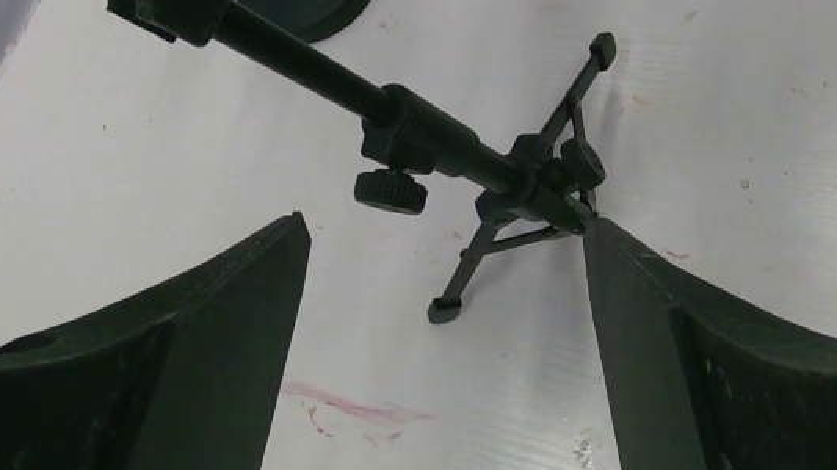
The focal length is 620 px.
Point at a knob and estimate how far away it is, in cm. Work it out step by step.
Pixel: (392, 190)
Opposite edges: (356, 181), (426, 199)
Size in the image = √((426 - 356)² + (199 - 181)²) = 72 px
Actual size ≈ 2.1 cm
Depth = focal length × actual size / size in the image = 620 × 2.1 / 72 = 18.1 cm
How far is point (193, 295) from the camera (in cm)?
9.7
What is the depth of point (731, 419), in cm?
6.8
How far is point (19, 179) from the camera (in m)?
0.472
